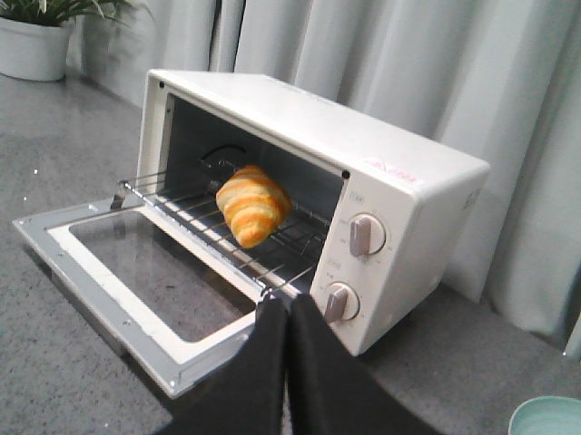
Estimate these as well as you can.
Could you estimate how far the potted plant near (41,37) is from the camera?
around 100.0 cm
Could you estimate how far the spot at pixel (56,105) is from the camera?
around 92.7 cm
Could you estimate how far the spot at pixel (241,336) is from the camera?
around 40.3 cm
